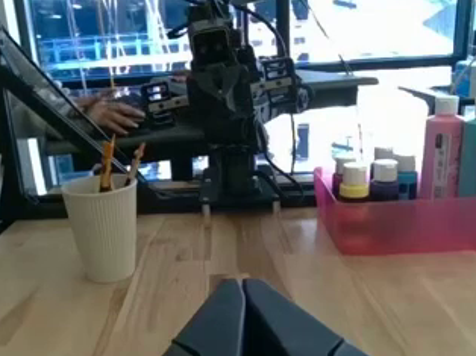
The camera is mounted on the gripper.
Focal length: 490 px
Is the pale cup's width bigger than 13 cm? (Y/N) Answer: N
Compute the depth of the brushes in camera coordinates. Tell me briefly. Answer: From the viewpoint of this photo, the brushes is 53.5 cm away.
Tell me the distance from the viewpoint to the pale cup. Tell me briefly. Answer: The pale cup has a depth from the camera of 52.8 cm.
